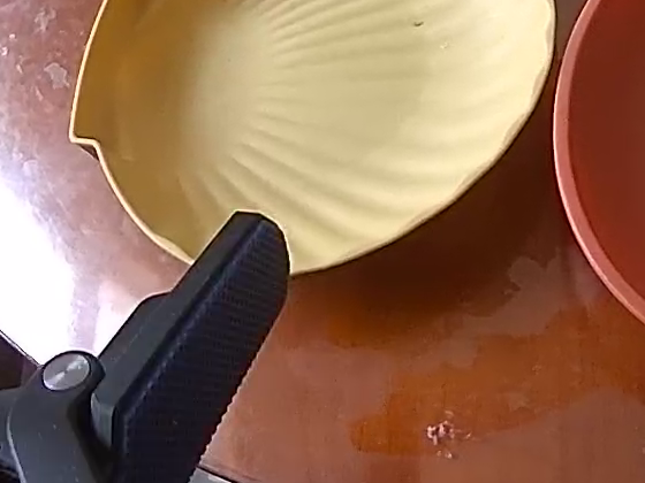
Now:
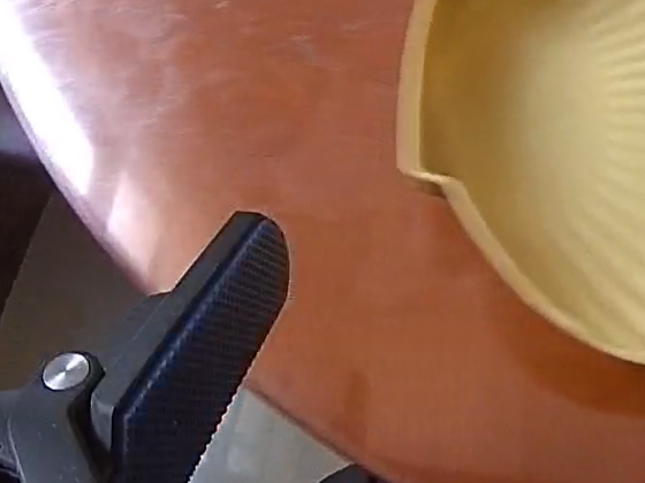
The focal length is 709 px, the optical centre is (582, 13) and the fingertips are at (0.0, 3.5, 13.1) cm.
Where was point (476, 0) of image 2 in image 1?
[155, 2]
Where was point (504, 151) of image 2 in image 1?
[178, 127]
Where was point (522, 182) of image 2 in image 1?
[191, 147]
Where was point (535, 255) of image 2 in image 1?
[185, 206]
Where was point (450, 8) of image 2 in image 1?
[129, 14]
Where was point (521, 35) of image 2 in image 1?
[200, 25]
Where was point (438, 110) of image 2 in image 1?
[114, 99]
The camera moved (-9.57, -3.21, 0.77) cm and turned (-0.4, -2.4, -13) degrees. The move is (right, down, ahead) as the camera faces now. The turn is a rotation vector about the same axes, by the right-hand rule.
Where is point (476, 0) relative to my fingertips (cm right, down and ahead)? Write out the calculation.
Match in image 1: (155, 2)
Lens distortion: too large to triangulate
Depth ~ 20.1 cm
Right of the camera = (x - centre x) * depth / focal length = (476 - 582) * 20.1 / 709 = -3.0 cm
Down from the camera = (y - centre y) * depth / focal length = (0 - 13) * 20.1 / 709 = -0.4 cm
Offset = (right, down, depth) - fingertips = (-3.0, -0.4, 20.1) - (0.0, 3.5, 13.1) = (-3.0, -3.9, 7.0) cm
Between the fingers? no
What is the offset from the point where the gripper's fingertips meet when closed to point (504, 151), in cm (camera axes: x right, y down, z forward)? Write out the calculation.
Match in image 1: (178, 127)
Lens distortion: too large to triangulate
Depth ~ 18.1 cm
Right of the camera = (x - centre x) * depth / focal length = (504 - 582) * 18.1 / 709 = -2.0 cm
Down from the camera = (y - centre y) * depth / focal length = (151 - 13) * 18.1 / 709 = 3.5 cm
Offset = (right, down, depth) - fingertips = (-2.0, 3.5, 18.1) - (0.0, 3.5, 13.1) = (-2.0, 0.0, 5.0) cm
Between the fingers? no
